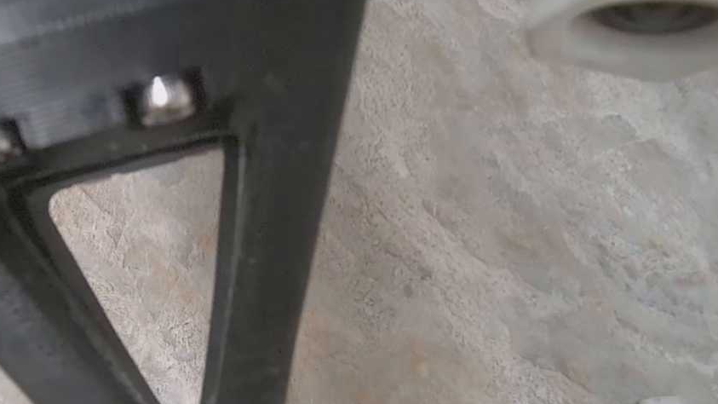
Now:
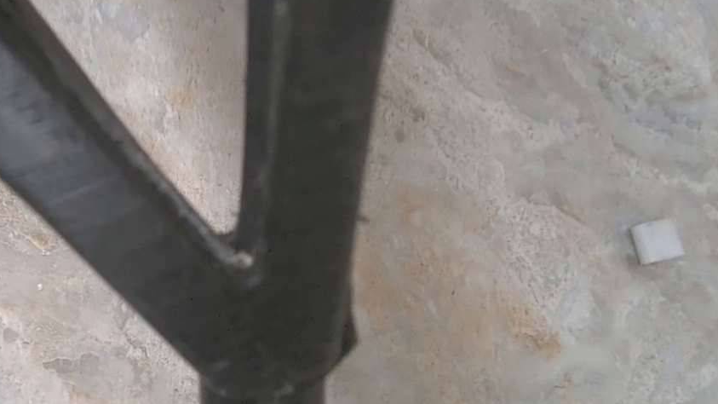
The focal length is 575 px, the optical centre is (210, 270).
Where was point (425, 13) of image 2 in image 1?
[433, 184]
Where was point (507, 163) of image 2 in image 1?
[512, 325]
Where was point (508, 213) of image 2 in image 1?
[514, 374]
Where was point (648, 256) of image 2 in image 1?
out of view
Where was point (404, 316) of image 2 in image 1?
out of view
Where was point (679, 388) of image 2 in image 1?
out of view
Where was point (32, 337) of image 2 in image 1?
out of view
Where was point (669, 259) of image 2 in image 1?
out of view
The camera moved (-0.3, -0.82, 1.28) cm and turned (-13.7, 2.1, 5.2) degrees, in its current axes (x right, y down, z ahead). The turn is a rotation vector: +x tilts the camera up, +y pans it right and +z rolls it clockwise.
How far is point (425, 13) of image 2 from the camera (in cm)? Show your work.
Same point in image 1: (433, 184)
Lens distortion: small, but non-square pixels can throw off triangulation
Estimated depth ≈ 26.4 cm
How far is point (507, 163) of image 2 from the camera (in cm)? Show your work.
Same point in image 1: (512, 325)
Lens distortion: small
Without the rotation = (512, 325) rotated by (13.7, -2.1, -5.2) degrees = (486, 161)
Parallax in x = 486 − 507 = -21 px
Pixels from centre = 486 − 210 = 276 px
Depth = (focal length × move right − pixels from centre × move ahead) ÷ parallax = (575 × (-0.3) − 276 × 1.28) ÷ (-21) = (-172.5 − 353.28) ÷ (-21) = -525.78 ÷ (-21) = 25.0 cm
